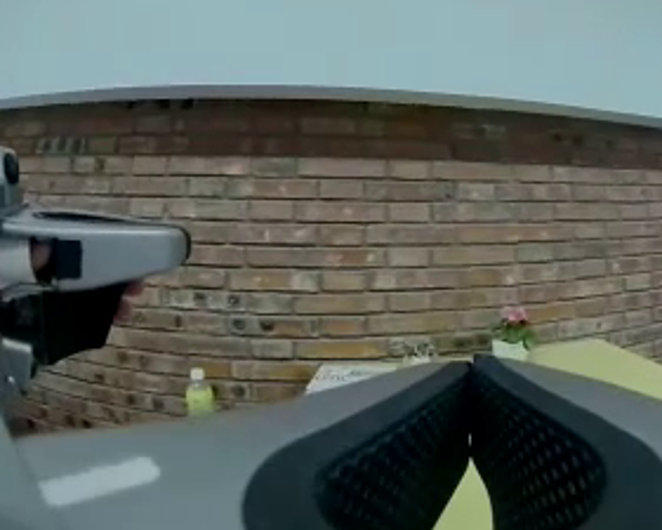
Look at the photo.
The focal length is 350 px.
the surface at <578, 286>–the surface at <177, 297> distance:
43.3 inches.
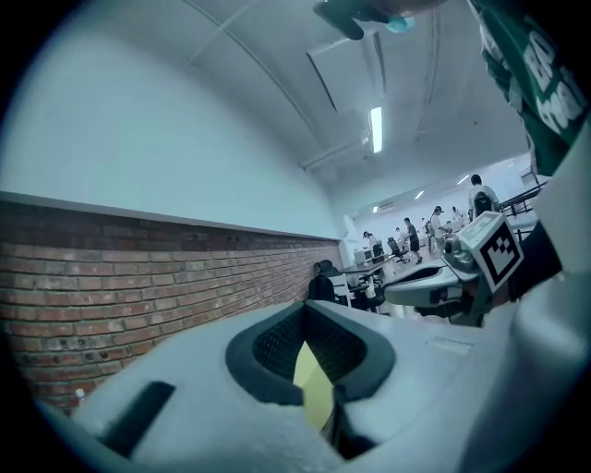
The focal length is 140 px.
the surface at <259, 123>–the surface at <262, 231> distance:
57.9 inches.
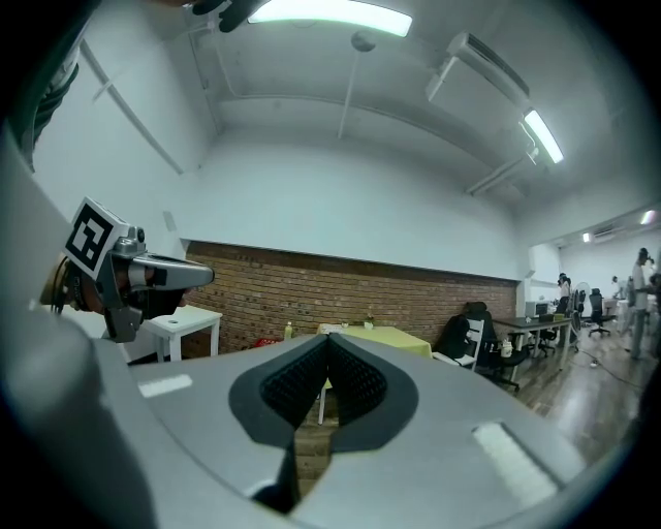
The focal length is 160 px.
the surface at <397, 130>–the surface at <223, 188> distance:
87.5 inches.
